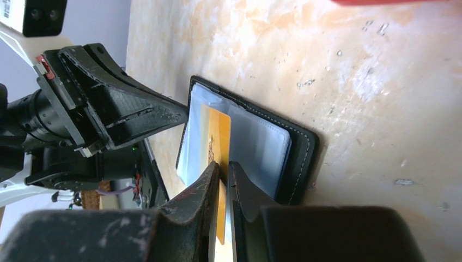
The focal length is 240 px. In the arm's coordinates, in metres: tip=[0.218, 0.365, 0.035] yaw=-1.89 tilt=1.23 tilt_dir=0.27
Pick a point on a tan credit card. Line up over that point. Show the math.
Tan credit card: at (216, 121)
Where the gripper would land: (253, 163)
Gap right in the image ≈ -0.002 m
Gap up in the image ≈ 0.028 m
Image right, in the arm's axes = (cos(yaw), sin(yaw)) = (cos(-1.89), sin(-1.89)) = (-0.314, -0.949)
Image up, in the arm's axes = (-sin(yaw), cos(yaw)) = (0.949, -0.314)
Move = gap right × image right + gap up × image up = -0.002 × (-0.314, -0.949) + 0.028 × (0.949, -0.314) = (0.027, -0.007) m
Goal = tip + move = (0.218, 0.365) + (0.027, -0.007) = (0.245, 0.358) m
Length of the move = √(0.027² + (-0.007)²) = 0.028 m
Lined up before moving (within 0.02 m)? 0.028 ≥ 0.02, so no
